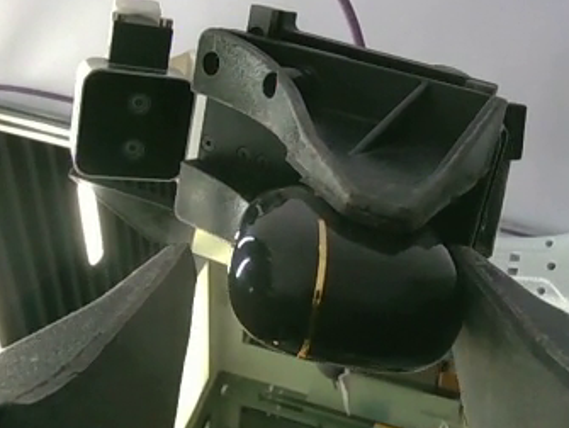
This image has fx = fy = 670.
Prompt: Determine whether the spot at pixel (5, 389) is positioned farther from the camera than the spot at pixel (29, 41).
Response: no

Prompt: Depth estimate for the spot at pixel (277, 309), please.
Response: 4.5 inches

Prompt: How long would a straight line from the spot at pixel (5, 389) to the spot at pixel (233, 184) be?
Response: 5.8 inches

